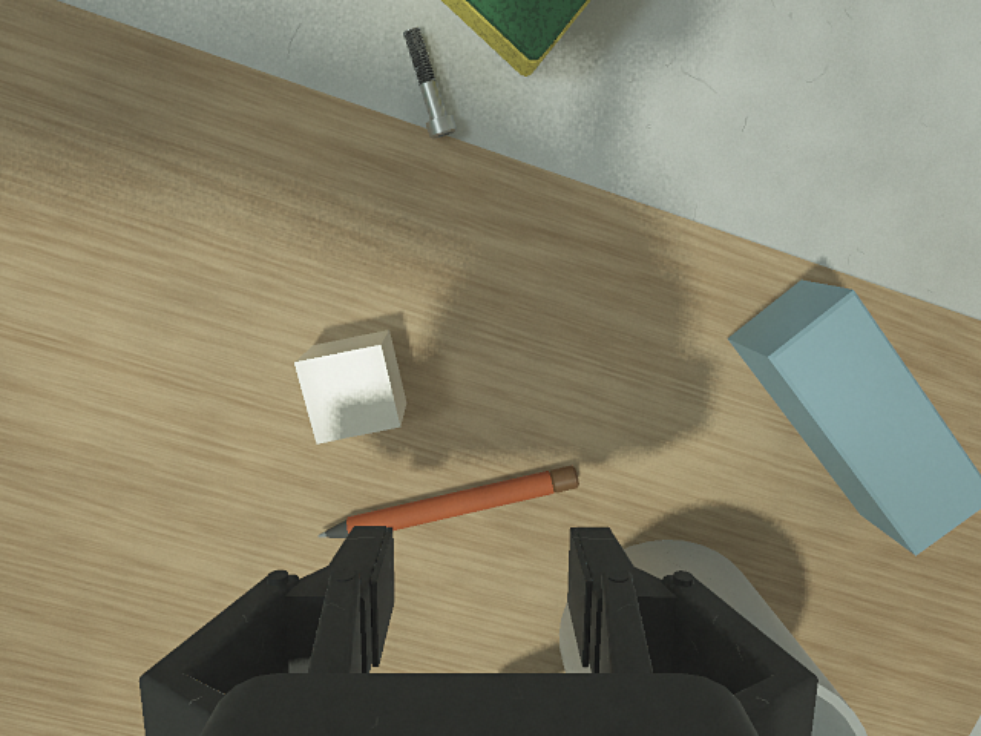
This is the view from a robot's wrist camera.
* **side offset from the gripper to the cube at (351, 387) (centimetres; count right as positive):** -4.1
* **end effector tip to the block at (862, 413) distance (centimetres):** 13.3
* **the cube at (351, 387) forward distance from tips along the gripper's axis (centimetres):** 3.5
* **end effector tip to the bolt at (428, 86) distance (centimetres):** 14.7
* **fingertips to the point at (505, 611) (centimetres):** 8.9
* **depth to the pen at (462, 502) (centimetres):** 23.8
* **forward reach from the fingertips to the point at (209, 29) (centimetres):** 5.9
